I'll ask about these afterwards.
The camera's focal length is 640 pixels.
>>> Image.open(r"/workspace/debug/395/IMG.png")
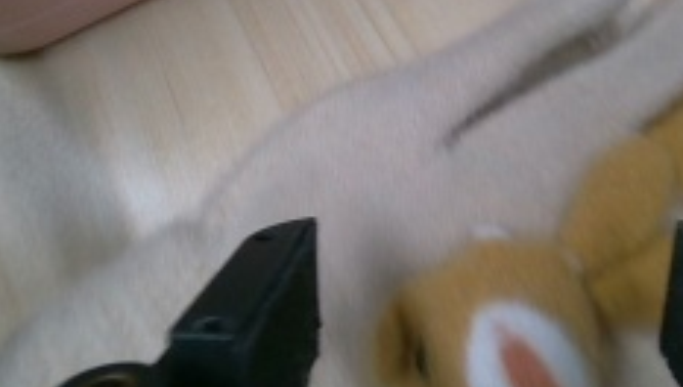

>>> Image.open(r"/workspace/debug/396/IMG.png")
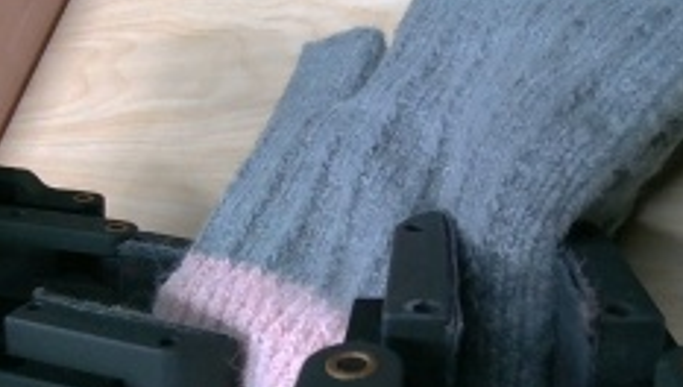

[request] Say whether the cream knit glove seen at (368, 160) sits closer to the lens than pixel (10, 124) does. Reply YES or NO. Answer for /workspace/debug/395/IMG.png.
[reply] YES
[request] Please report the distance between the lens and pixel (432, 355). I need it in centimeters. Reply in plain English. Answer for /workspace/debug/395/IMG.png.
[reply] About 12.1 cm from the camera.
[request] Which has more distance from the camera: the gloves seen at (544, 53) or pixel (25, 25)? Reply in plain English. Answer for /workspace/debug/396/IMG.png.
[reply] Probably pixel (25, 25).
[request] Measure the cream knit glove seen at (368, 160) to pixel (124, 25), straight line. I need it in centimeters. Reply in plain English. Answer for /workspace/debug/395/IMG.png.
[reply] roughly 9.4 cm
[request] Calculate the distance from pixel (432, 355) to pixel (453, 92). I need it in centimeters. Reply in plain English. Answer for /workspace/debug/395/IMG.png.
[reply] About 5.9 cm apart.
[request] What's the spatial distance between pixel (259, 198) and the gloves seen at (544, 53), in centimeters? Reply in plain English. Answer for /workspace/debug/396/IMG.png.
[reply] 6.2 cm or so.
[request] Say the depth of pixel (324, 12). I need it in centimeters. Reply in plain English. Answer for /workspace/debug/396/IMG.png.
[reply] It's 21.1 cm away.
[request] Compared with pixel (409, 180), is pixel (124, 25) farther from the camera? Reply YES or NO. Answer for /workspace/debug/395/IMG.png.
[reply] YES
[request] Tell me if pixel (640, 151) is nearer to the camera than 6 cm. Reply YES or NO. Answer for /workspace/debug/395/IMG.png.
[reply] NO
